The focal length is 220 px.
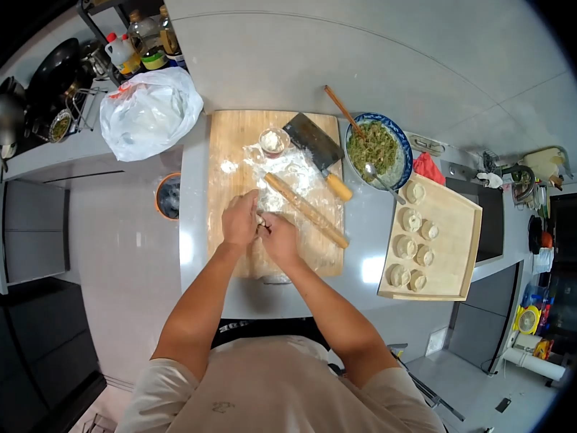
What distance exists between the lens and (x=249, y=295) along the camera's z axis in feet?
1.837

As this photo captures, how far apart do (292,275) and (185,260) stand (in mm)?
294

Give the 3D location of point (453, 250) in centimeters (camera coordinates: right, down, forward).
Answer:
(66.5, 13.1, 70.1)

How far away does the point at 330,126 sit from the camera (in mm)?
601

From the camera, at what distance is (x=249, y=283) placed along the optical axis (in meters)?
0.555

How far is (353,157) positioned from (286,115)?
0.738 ft

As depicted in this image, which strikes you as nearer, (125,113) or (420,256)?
(125,113)

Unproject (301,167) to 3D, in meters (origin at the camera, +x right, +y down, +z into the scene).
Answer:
(0.035, -0.131, 0.580)

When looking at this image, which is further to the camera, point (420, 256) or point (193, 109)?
point (420, 256)

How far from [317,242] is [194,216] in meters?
0.331

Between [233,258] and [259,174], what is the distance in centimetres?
22.6

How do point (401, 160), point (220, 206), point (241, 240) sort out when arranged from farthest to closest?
point (401, 160) → point (220, 206) → point (241, 240)

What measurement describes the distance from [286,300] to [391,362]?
1.116 ft

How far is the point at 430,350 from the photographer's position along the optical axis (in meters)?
1.609

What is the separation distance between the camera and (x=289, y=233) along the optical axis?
1.603 feet

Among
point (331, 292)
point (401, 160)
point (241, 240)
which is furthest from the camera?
point (401, 160)

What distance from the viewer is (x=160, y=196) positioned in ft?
3.364

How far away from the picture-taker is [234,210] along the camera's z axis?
1.654ft

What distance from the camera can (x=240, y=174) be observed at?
55.5cm

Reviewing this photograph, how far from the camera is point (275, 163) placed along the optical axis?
569mm

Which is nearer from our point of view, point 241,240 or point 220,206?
point 241,240

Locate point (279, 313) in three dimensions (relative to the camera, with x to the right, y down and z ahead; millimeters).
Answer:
(-22, 271, 582)

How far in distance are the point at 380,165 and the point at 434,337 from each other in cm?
206.8
